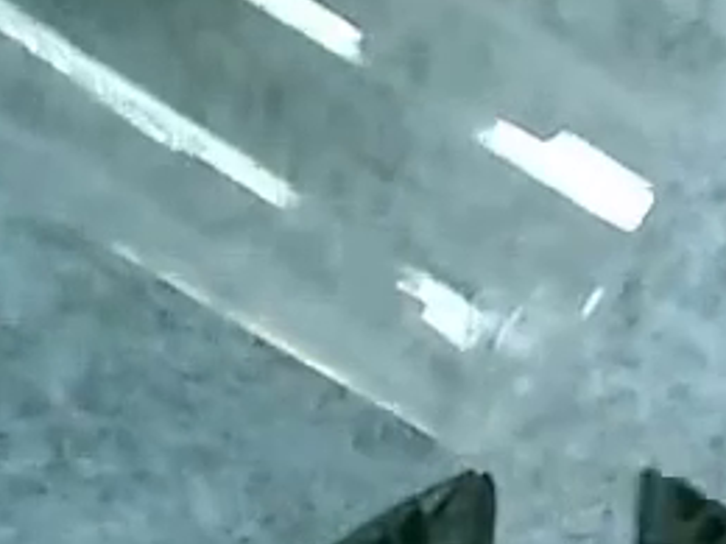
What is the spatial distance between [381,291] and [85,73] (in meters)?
0.041

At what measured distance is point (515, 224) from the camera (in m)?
0.154

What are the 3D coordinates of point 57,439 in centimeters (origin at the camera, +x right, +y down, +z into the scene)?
(-3.2, 1.8, 14.5)

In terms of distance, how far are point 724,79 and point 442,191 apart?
4.1cm

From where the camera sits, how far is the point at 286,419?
14.8 centimetres

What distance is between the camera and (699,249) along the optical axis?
0.157 m

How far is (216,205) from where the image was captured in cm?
15.0

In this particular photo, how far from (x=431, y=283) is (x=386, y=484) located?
24mm

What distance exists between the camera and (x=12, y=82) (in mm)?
148

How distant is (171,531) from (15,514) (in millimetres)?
16

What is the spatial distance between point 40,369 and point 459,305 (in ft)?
0.153

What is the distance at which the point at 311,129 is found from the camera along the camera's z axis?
0.498 feet

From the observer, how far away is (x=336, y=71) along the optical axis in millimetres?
153

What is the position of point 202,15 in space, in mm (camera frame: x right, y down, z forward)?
(-18, -30, 151)

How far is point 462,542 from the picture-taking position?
112 mm

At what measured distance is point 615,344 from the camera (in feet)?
0.506

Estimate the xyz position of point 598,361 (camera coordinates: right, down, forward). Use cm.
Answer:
(2.9, 1.1, 15.4)
